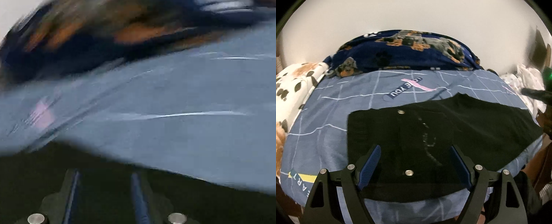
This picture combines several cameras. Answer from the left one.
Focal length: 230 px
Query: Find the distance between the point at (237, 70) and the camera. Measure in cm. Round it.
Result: 33 centimeters
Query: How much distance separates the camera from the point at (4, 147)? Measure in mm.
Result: 386 millimeters
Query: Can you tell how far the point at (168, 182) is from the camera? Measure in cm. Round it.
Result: 24 centimeters
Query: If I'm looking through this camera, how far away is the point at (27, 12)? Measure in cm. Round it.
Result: 61 centimeters
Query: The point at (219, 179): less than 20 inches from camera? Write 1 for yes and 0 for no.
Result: 1
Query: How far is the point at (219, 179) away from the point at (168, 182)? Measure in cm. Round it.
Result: 6 centimeters
